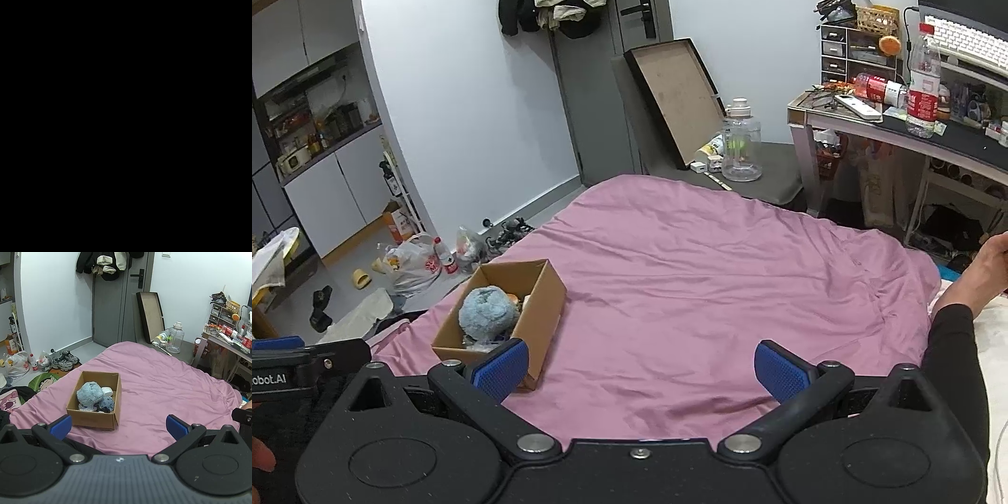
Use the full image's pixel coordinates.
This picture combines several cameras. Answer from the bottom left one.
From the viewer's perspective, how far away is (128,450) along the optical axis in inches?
16.13

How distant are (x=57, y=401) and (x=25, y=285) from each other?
1.190 metres

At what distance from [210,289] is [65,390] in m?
1.290

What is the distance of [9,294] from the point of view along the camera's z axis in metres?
1.435

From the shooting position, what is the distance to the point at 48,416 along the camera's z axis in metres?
0.474

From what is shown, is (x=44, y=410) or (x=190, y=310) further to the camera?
(x=190, y=310)

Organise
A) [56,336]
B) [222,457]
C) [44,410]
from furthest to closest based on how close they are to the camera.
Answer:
[56,336] > [44,410] > [222,457]

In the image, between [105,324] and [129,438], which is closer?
[129,438]

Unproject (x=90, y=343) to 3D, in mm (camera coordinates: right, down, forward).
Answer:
(-503, -495, 1970)

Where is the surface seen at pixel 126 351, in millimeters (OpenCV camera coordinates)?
(6, -161, 883)

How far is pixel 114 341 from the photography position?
1.798 meters

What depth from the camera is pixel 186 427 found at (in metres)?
0.097

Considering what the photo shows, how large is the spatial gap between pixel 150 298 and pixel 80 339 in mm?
1111

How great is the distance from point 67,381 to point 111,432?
1.068 feet

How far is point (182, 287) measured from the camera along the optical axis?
102.4cm

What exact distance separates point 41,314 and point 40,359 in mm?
485

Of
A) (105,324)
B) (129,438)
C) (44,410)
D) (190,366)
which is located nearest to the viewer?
(129,438)

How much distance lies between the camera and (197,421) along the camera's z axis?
1.695ft

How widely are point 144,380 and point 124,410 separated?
20.7 cm

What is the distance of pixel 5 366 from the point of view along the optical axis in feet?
3.541

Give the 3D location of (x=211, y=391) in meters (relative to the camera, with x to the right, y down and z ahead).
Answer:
(0.460, 0.069, 0.670)

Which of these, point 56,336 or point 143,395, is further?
point 56,336

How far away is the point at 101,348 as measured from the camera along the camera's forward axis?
187.4 cm
